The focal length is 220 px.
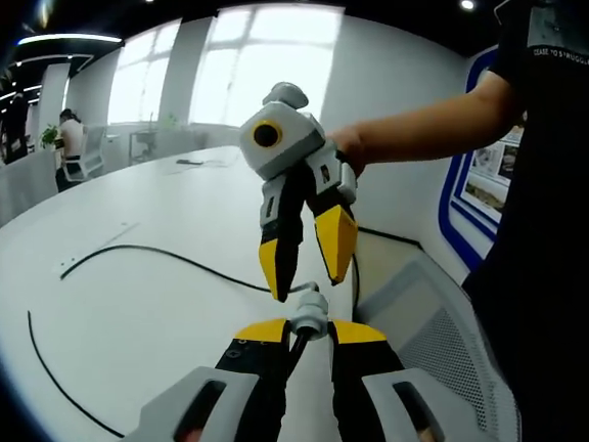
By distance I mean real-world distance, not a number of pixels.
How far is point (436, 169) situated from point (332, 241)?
2423mm

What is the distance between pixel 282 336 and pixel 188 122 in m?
3.23

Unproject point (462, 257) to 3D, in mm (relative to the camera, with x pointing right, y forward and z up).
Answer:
(1403, 1396, -304)

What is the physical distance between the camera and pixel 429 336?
22.2 centimetres

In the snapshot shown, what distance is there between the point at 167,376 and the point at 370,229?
2.53 m

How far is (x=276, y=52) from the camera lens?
197.8 centimetres

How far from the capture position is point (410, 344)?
24.3 centimetres

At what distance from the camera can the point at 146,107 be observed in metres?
2.63

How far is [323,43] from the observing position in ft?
5.93

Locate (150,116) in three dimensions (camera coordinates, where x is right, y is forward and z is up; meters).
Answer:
(-2.379, 2.666, 1.706)

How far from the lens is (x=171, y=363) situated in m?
0.21

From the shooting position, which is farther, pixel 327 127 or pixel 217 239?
pixel 327 127

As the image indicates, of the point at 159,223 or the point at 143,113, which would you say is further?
the point at 143,113

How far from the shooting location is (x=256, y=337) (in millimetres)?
87

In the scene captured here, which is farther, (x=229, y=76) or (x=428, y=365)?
(x=229, y=76)

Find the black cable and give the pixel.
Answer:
(297, 353)

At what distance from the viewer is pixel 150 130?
2645mm

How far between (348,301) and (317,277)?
0.277ft
